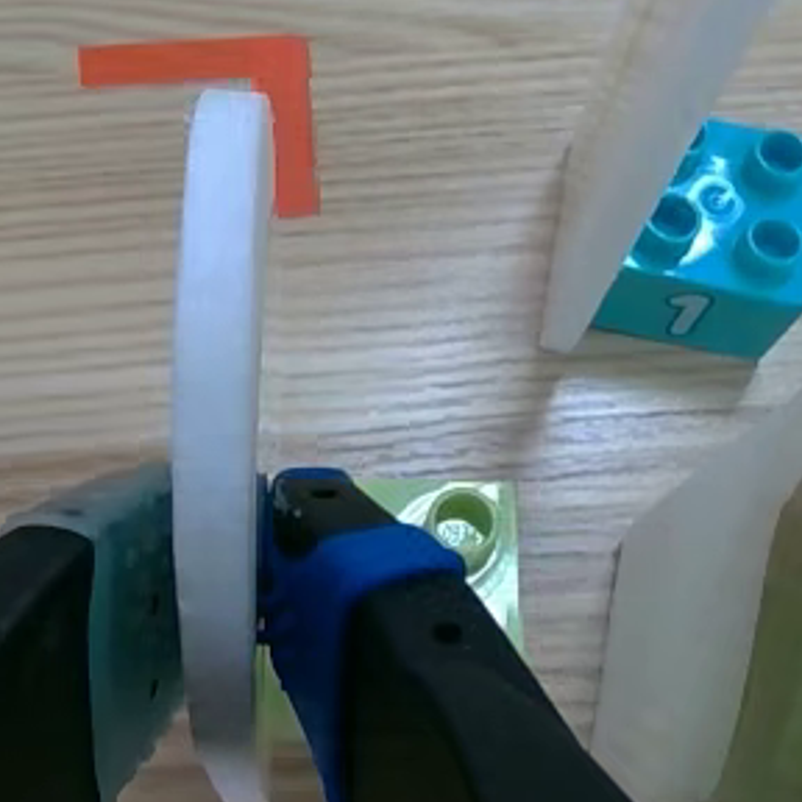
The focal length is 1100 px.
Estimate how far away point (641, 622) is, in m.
0.153
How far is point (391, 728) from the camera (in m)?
0.087
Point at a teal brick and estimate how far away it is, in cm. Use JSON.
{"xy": [714, 243], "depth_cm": 17.0}
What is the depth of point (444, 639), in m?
0.088
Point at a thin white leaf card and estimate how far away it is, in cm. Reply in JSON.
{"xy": [221, 282], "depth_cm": 8.6}
